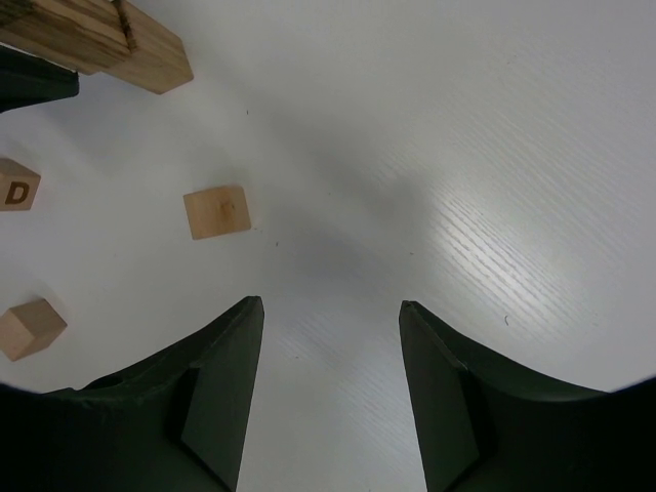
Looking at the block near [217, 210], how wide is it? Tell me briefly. My estimate is 0.039 metres.
